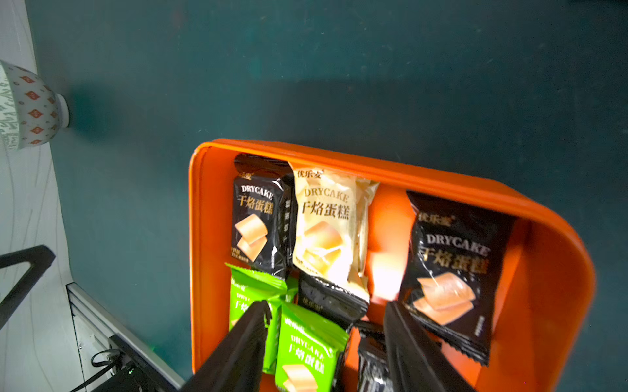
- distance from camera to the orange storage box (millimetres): 97
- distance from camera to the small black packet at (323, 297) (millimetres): 154
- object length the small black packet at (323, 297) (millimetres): 47
